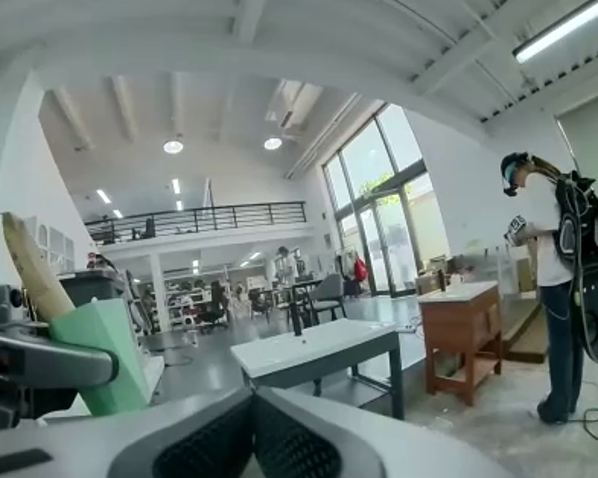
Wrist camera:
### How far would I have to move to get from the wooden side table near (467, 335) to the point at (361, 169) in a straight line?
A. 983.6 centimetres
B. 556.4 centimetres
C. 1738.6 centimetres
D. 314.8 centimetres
B

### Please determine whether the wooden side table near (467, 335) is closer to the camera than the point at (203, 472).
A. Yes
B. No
B

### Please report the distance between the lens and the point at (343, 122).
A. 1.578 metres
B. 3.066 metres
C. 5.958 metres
C

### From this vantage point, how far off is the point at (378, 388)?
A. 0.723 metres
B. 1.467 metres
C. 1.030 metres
C

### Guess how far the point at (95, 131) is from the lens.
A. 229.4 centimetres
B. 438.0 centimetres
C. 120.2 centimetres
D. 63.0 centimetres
B

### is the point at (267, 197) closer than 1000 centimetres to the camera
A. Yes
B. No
A

